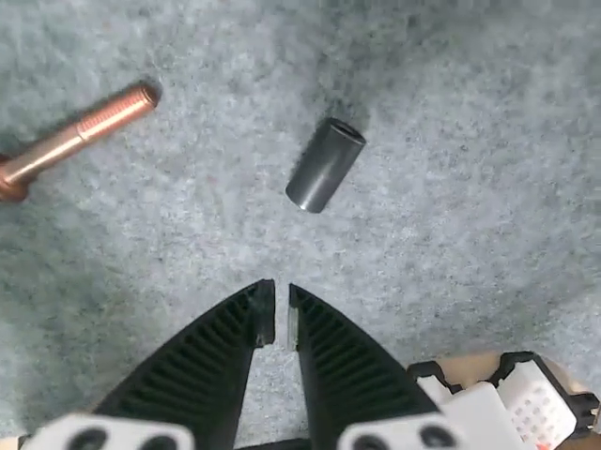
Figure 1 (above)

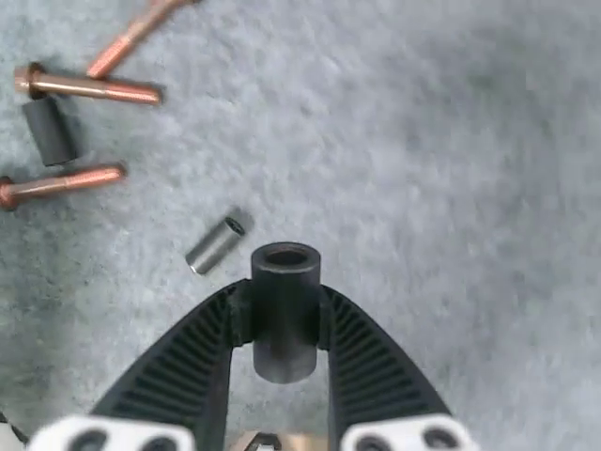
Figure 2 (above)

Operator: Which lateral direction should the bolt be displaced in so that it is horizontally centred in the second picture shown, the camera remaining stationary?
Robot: right
